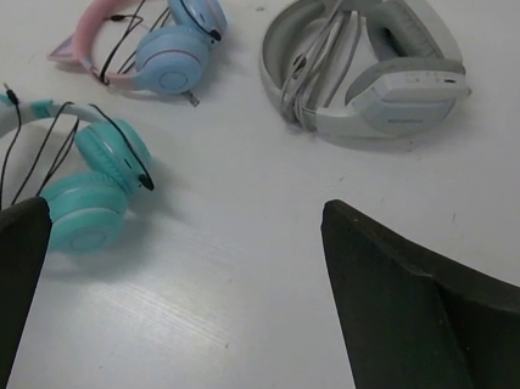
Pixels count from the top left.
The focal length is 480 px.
Please find the distance between the ear cushion at x=87, y=201 and the gripper's fingertips. Report lengths in centimeters.

Roughly 32 cm

Compute the distance along the gripper's forward axis from the finger tips to the cat ear at x=0, y=102. Report lengths in centimeters.

Roughly 30 cm

For this image, determine the depth of the pink headphones at x=173, y=54. Report lengths in centimeters.

Roughly 54 cm

Which way is the cat ear at x=0, y=102, left or right of the gripper jaws?

Left

Exercise: find the lateral displacement from the fingertips to the pink headphones at x=173, y=54. Report lengths in centimeters.

Left 3 cm

